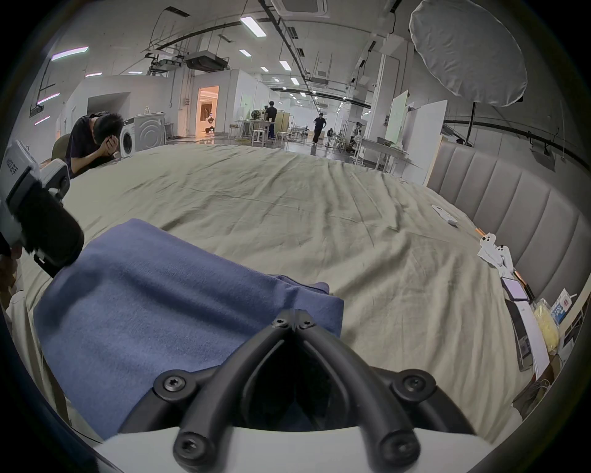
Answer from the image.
<question>Identify whichever of the surface at (350, 125) and the surface at (182, 278) lies farther from the camera. Use a full sentence.</question>
<answer>Looking at the surface at (350, 125) and the surface at (182, 278), the one further back is the surface at (350, 125).</answer>
<question>Identify whichever of the surface at (399, 142) and the surface at (247, 90) lies farther from the camera. Use a full sentence.</question>
<answer>Looking at the surface at (399, 142) and the surface at (247, 90), the one further back is the surface at (247, 90).</answer>
<question>please estimate depth for the surface at (277, 87)
A rough figure will do. Use a full sentence.</question>
<answer>Looking through the camera, the surface at (277, 87) is about 5.5 m away.</answer>
<question>Depth estimate for the surface at (213, 137), please. A rough figure will do. Use a full sentence.</question>
<answer>The picture puts the surface at (213, 137) at a depth of 5.3 m.</answer>
<question>Say the depth of the surface at (226, 131). A rough figure will do. Use a full sentence.</question>
<answer>The camera is separated from the surface at (226, 131) by 5.8 m.</answer>
<question>Give an estimate of the distance between the surface at (350, 125) and the surface at (182, 278). A rough figure will do. Use a full sentence.</question>
<answer>Measured in 3D, the distance from the surface at (350, 125) to the surface at (182, 278) is 7.4 m.</answer>
<question>Quick check: how far is the surface at (399, 142) from the surface at (213, 137)? A rough figure will do. Use a full sentence.</question>
<answer>The segment joining the surface at (399, 142) and the surface at (213, 137) has a length of 6.0 m.</answer>
